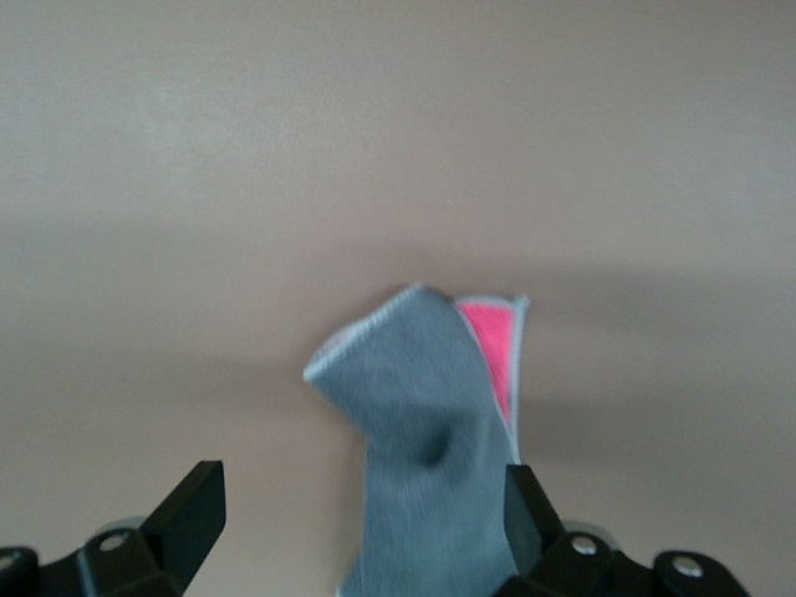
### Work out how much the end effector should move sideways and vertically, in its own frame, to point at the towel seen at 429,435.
Move 1 in to the right and 1 in down.

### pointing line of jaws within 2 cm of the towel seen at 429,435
No.

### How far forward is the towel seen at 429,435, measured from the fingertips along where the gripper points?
4 in along the approach axis.

